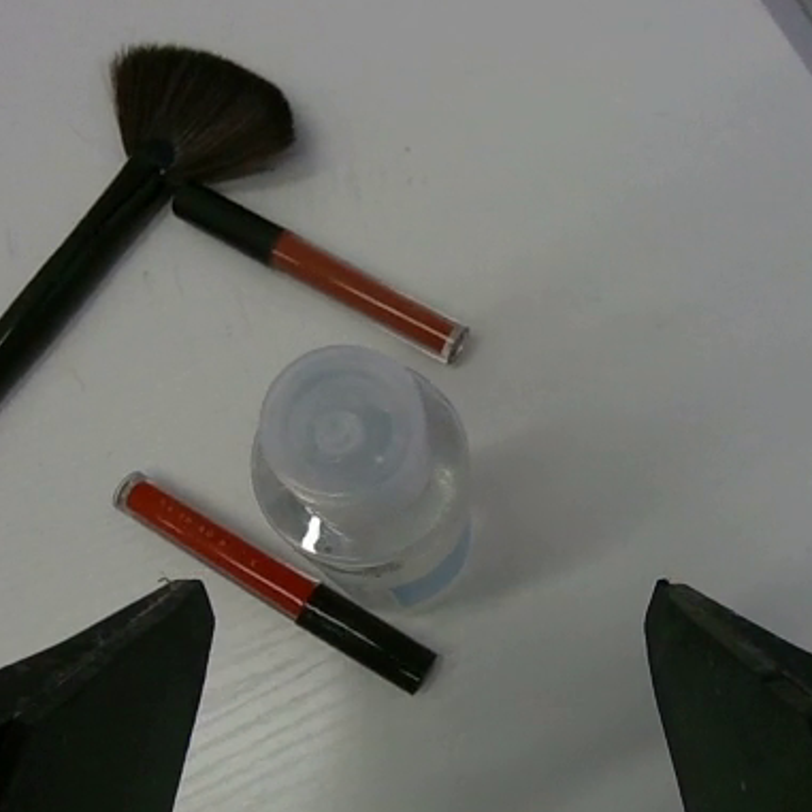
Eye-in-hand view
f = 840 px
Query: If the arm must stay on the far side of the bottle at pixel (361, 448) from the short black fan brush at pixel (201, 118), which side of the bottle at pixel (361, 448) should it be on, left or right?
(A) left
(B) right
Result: (B)
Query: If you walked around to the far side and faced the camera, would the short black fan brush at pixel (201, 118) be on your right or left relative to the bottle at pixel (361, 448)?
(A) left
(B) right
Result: (B)
